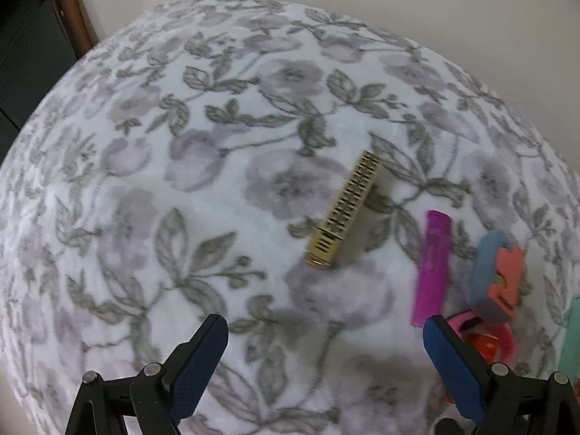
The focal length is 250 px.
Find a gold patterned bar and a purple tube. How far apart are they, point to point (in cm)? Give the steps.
Gold patterned bar: pixel (330, 233), depth ≈ 13.7 cm
Purple tube: pixel (432, 277), depth ≈ 14.7 cm
Offset across the image ≈ 7.0 cm
Depth offset = 14.7 - 13.7 = 1.0 cm
Total distance = √(offset across the image² + depth offset²) = √(7.0² + 1.0²) = 7.1 cm
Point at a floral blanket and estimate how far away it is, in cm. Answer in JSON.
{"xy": [170, 181], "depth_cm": 15.1}
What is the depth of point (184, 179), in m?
0.153
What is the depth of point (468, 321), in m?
0.136
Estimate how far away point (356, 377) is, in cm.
13.5
